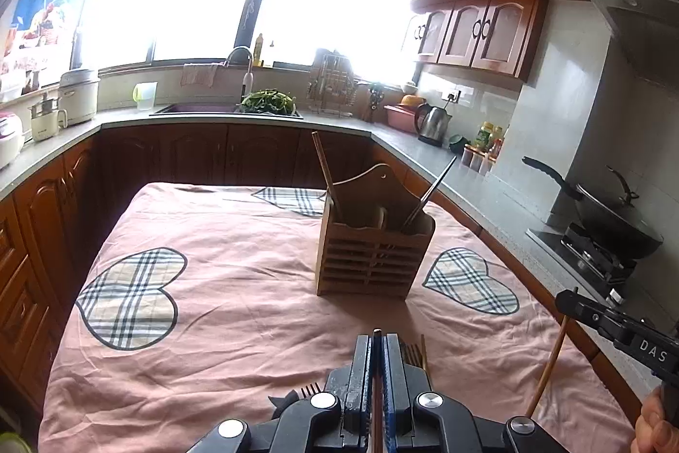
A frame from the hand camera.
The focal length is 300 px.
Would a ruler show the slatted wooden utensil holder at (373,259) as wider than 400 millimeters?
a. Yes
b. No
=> b
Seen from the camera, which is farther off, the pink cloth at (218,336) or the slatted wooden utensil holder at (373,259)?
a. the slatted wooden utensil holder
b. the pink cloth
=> a
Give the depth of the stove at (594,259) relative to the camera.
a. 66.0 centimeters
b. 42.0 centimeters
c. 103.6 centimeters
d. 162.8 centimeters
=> a
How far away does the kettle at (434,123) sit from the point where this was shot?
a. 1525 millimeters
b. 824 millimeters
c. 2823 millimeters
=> a
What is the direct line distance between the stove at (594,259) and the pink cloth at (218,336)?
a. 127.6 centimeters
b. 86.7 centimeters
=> b
